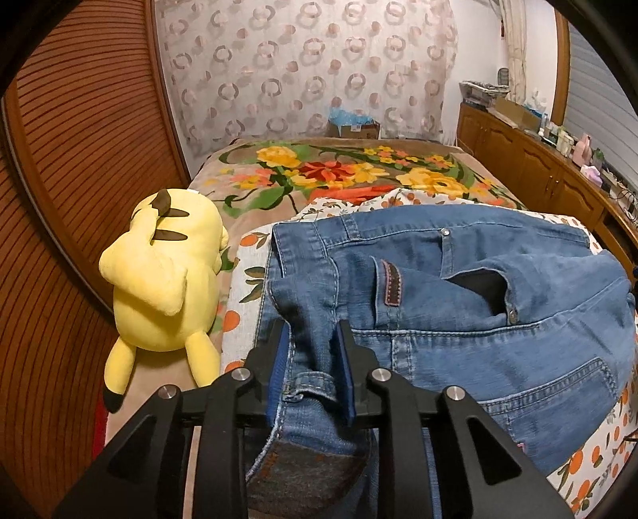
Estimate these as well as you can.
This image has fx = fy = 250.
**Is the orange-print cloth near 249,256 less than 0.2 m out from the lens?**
Nope

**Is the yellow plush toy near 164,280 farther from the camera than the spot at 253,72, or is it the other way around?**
spot at 253,72

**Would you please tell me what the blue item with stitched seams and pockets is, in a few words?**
A denim garment

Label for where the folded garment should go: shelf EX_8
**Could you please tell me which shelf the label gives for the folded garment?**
The folded garment should go on shelf EX_8.

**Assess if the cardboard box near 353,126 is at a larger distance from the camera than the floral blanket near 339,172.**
Yep

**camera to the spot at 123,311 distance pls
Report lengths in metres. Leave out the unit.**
0.324

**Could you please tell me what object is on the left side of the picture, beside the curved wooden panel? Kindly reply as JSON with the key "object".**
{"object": "plush toy"}

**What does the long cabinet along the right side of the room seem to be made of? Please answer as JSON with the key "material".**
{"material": "wood"}

